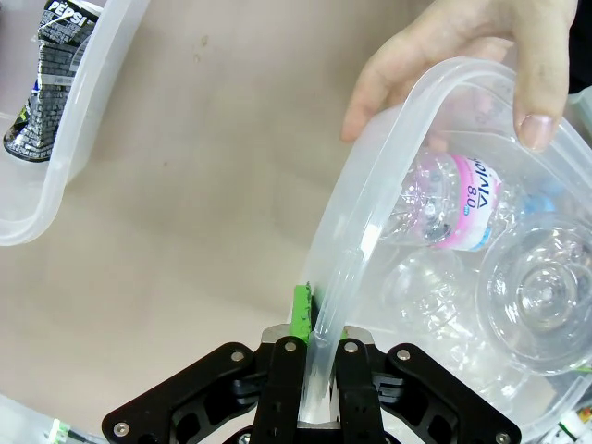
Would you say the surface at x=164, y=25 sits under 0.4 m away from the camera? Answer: yes
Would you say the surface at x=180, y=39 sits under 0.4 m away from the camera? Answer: yes
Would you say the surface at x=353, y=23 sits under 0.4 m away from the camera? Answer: yes
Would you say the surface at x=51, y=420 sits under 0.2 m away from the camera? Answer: no
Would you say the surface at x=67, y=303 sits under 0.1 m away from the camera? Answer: no
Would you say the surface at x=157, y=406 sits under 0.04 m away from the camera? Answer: no
